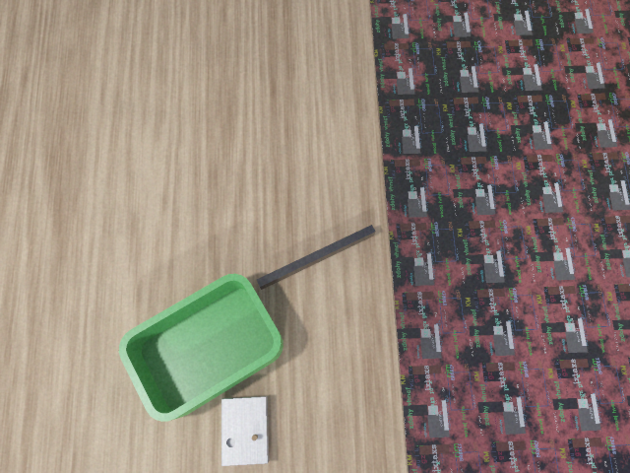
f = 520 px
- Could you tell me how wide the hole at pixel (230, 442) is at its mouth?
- 10 mm
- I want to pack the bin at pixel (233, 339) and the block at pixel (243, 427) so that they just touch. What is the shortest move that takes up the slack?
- 6 mm
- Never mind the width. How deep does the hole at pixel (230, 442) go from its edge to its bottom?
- 7 mm
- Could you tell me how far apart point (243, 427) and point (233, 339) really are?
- 100 mm
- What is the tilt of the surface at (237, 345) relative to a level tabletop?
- 0 deg
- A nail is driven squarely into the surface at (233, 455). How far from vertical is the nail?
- 0 deg
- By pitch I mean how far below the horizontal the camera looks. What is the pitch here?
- 75 deg
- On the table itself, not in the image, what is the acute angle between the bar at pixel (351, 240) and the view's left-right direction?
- 26 deg
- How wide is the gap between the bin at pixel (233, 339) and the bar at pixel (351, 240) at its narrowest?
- 7 mm
